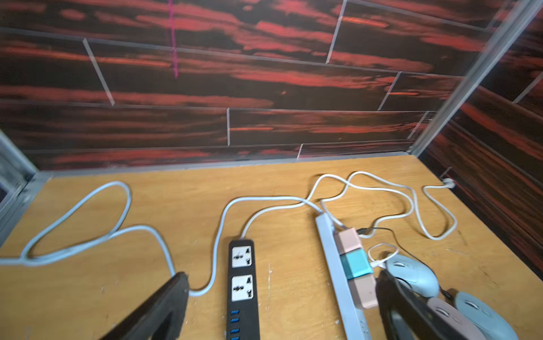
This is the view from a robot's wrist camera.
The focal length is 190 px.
If I'm the end effector, what's the offset to the black power strip at column 242, row 291 from my fingertips?
(A) 5.9 centimeters to the right / 21.6 centimeters down / 13.4 centimeters forward
(B) 5.9 centimeters to the left / 21.6 centimeters up / 13.4 centimeters forward
(C) 5.9 centimeters to the left / 21.6 centimeters down / 13.4 centimeters forward
(D) 5.9 centimeters to the right / 21.6 centimeters up / 13.4 centimeters forward
Answer: (C) 5.9 centimeters to the left / 21.6 centimeters down / 13.4 centimeters forward
Determine the left-right offset of the teal charger at column 355, row 263 from the fingertips.
(A) 13.7 centimeters to the right
(B) 13.7 centimeters to the left
Answer: (A) 13.7 centimeters to the right
Would you say the blue-grey mouse at column 411, row 273 is left or right of the gripper?
(A) left
(B) right
Answer: (B) right
